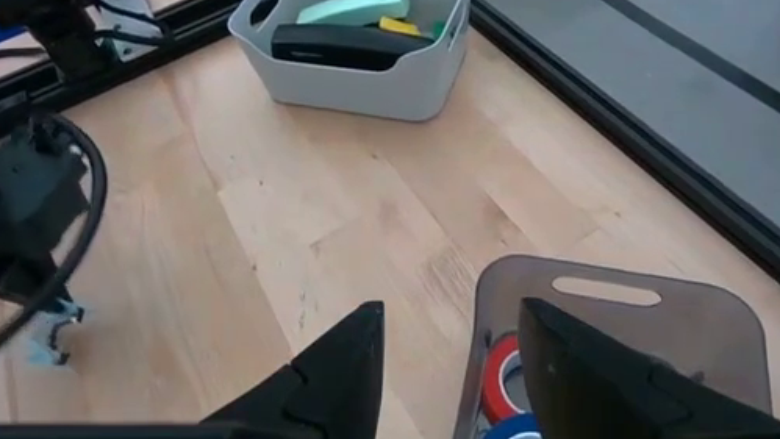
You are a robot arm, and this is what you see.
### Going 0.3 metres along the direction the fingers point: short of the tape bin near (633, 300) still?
no

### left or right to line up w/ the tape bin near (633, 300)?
The tape bin near (633, 300)? right.

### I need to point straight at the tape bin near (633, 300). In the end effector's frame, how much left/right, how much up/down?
The gripper should go 0.126 metres right and 0.085 metres down.

